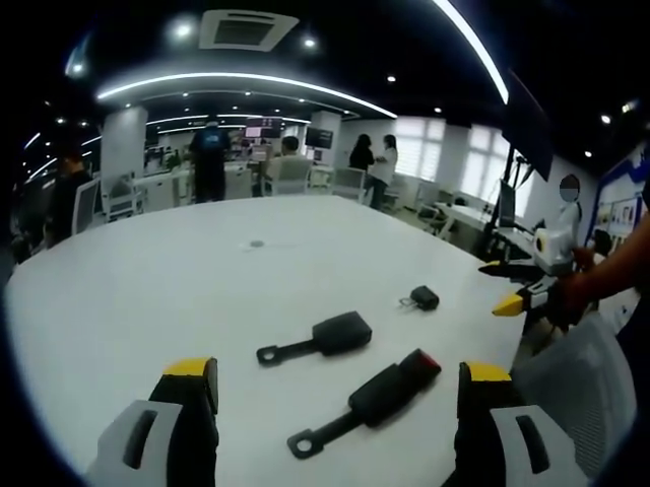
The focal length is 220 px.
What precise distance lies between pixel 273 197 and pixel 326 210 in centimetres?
34.3

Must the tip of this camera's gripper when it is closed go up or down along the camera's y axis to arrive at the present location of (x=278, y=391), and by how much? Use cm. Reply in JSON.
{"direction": "down", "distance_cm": 9.3}

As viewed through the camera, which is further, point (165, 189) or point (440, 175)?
point (440, 175)

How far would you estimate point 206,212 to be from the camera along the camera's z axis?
0.769m

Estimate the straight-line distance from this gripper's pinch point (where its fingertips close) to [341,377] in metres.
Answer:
0.156

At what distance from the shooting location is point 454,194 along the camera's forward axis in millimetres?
4205

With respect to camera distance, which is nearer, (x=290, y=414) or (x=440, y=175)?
(x=290, y=414)

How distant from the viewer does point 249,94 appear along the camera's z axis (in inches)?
151.66

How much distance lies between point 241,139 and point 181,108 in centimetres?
283.8

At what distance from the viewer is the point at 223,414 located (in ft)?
0.545

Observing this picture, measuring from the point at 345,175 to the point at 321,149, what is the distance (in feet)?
4.127

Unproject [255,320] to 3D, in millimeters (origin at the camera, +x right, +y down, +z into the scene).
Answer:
(-125, 92, 312)

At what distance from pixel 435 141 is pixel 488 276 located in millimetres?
5142

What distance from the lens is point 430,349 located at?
0.301 m

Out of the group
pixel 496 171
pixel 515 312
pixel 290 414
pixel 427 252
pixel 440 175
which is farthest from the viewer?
pixel 440 175

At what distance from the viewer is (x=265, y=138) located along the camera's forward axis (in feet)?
10.374

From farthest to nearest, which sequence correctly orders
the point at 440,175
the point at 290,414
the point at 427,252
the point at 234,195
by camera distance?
the point at 440,175 > the point at 234,195 > the point at 427,252 > the point at 290,414

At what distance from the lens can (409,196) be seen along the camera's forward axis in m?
4.327

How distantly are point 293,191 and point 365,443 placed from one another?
288.6cm

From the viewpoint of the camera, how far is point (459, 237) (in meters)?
2.613

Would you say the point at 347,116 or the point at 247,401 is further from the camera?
the point at 347,116

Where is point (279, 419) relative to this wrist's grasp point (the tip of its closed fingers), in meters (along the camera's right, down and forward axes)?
(-0.063, 0.111, 0.064)

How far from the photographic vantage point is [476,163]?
144.48 inches

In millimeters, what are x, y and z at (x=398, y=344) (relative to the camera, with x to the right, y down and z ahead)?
(98, 130, 308)

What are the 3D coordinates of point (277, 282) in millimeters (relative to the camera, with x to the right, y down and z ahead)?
(-113, 43, 413)

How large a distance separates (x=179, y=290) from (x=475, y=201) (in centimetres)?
505.2

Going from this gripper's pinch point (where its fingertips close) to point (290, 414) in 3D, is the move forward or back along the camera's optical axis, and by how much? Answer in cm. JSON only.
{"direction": "forward", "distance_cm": 7.2}
